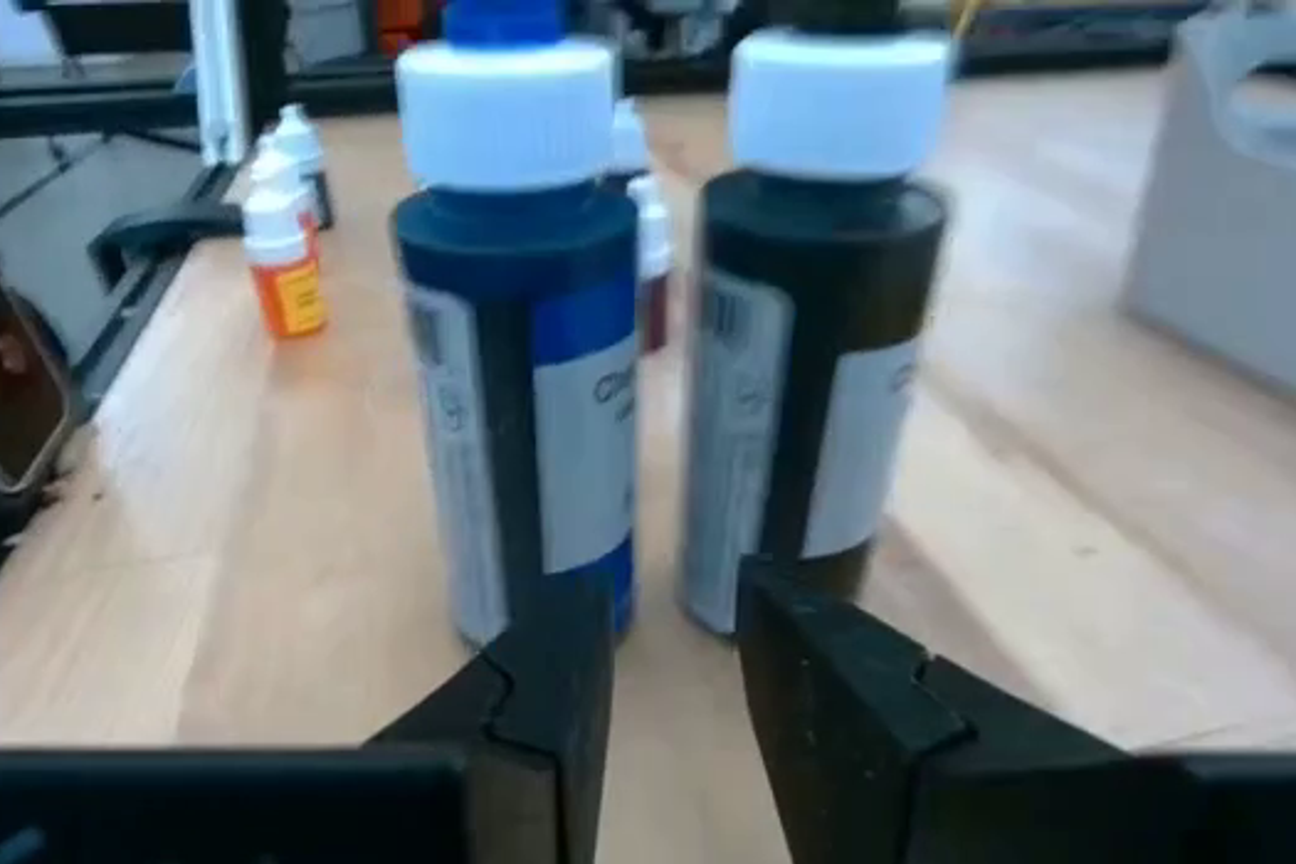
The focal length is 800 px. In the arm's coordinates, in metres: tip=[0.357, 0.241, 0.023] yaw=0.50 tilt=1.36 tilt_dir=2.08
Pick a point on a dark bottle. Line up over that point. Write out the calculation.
Dark bottle: at (823, 225)
Spot straight below the gripper: (678, 739)
Offset right in the picture ≈ 0.020 m
Offset up in the picture ≈ 0.016 m
Picture right, in the arm's axes = (cos(yaw), sin(yaw)) = (cos(0.50), sin(0.50)) = (0.878, 0.479)
Picture up, in the arm's axes = (-sin(yaw), cos(yaw)) = (-0.479, 0.878)
Move = offset right · picture right + offset up · picture up = 0.020 · (0.878, 0.479) + 0.016 · (-0.479, 0.878) = (0.010, 0.024) m
Goal = tip + move = (0.357, 0.241) + (0.010, 0.024) = (0.367, 0.265) m
Length of the move = √(0.010² + 0.024²) = 0.026 m
Lined up already (within 0.02 m)? 0.026 ≥ 0.02, so no
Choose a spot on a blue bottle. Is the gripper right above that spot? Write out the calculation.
Blue bottle: at (514, 230)
Spot straight below the gripper: (678, 739)
Offset right in the picture ≈ -0.018 m
Offset up in the picture ≈ 0.017 m
Picture right, in the arm's axes = (cos(yaw), sin(yaw)) = (cos(0.50), sin(0.50)) = (0.878, 0.479)
Picture up, in the arm's axes = (-sin(yaw), cos(yaw)) = (-0.479, 0.878)
Move = offset right · picture right + offset up · picture up = -0.018 · (0.878, 0.479) + 0.017 · (-0.479, 0.878) = (-0.024, 0.006) m
Goal = tip + move = (0.357, 0.241) + (-0.024, 0.006) = (0.333, 0.247) m
Length of the move = √((-0.024)² + 0.006²) = 0.025 m
Lined up (within 0.02 m)? 0.025 ≥ 0.02, so no
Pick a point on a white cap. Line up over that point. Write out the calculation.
White cap: at (838, 97)
Spot straight below the gripper: (678, 739)
Offset right in the picture ≈ 0.020 m
Offset up in the picture ≈ 0.016 m
Picture right, in the arm's axes = (cos(yaw), sin(yaw)) = (cos(0.50), sin(0.50)) = (0.878, 0.479)
Picture up, in the arm's axes = (-sin(yaw), cos(yaw)) = (-0.479, 0.878)
Move = offset right · picture right + offset up · picture up = 0.020 · (0.878, 0.479) + 0.016 · (-0.479, 0.878) = (0.010, 0.024) m
Goal = tip + move = (0.357, 0.241) + (0.010, 0.024) = (0.367, 0.265) m
Length of the move = √(0.010² + 0.024²) = 0.026 m
Lined up already (within 0.02 m)? 0.026 ≥ 0.02, so no
